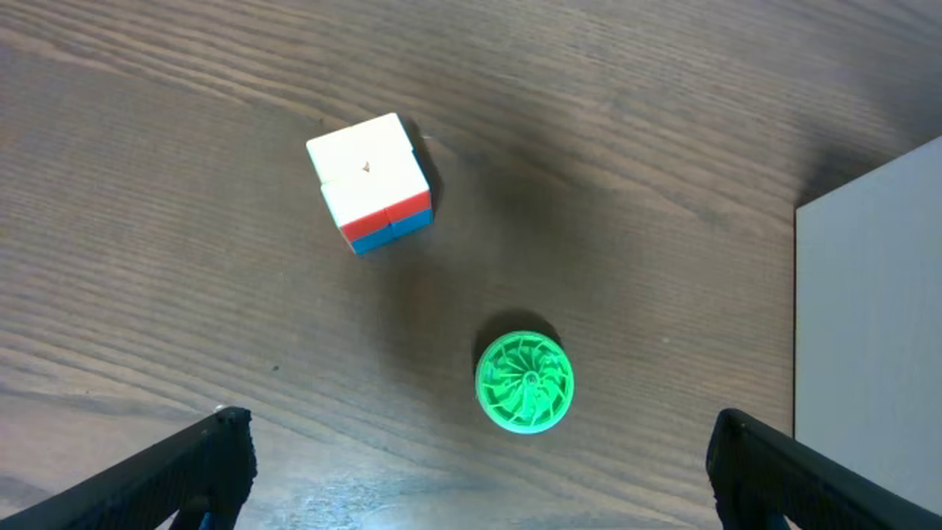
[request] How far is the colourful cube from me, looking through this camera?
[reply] 9.3 in
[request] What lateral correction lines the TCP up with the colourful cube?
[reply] 1.9 in left
